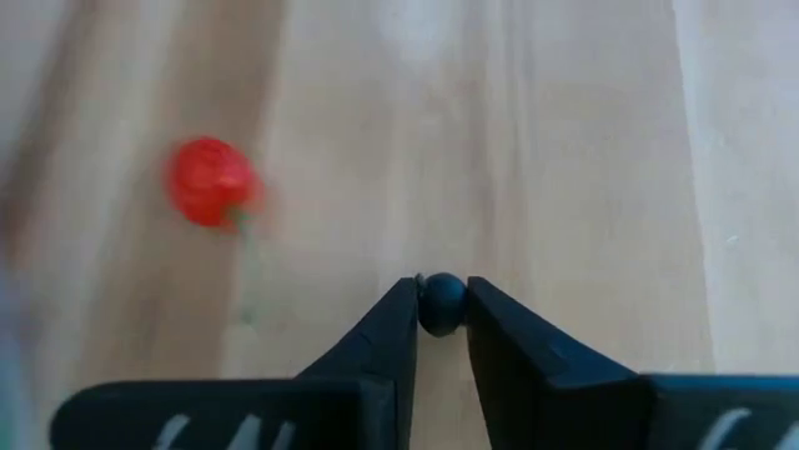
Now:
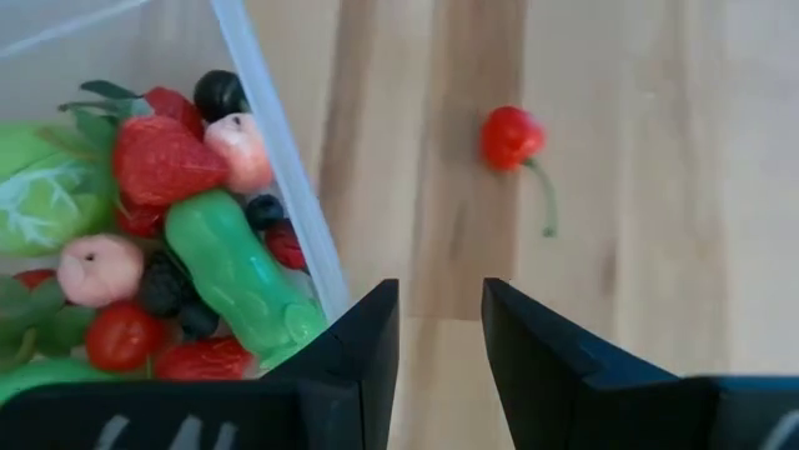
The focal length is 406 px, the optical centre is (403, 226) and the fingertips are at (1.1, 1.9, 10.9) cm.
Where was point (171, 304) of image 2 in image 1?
out of view
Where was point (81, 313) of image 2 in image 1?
out of view
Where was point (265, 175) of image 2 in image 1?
out of view
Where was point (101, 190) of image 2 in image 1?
out of view
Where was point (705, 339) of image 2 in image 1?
out of view
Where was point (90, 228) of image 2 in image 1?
out of view
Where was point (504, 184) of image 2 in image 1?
[221, 249]
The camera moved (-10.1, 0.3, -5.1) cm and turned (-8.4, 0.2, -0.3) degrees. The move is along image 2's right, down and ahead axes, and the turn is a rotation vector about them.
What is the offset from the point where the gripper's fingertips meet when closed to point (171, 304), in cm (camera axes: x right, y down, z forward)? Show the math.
Same point in image 1: out of view, so can't triangulate
Estimated depth ≈ 12.5 cm
Right of the camera = (x - centre x) × depth / focal length = (171 - 403) × 12.5 / 406 = -7.1 cm
Down from the camera = (y - centre y) × depth / focal length = (304 - 226) × 12.5 / 406 = 2.4 cm
From the fingertips = (right, down, depth) - fingertips = (-7.1, 2.4, 12.5) - (1.1, 1.9, 10.9) = (-8.2, 0.5, 1.6) cm
Is that point where the fingertips would close? no
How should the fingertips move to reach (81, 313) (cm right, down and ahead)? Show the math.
Same point in image 1: out of view, so can't triangulate
Estimated depth ≈ 11.9 cm
Right of the camera ≈ -9.6 cm
Down from the camera ≈ 2.6 cm
From the fingertips = (right, down, depth) - fingertips = (-9.6, 2.6, 11.9) - (1.1, 1.9, 10.9) = (-10.7, 0.7, 1.0) cm
Is that point where the fingertips would close? no
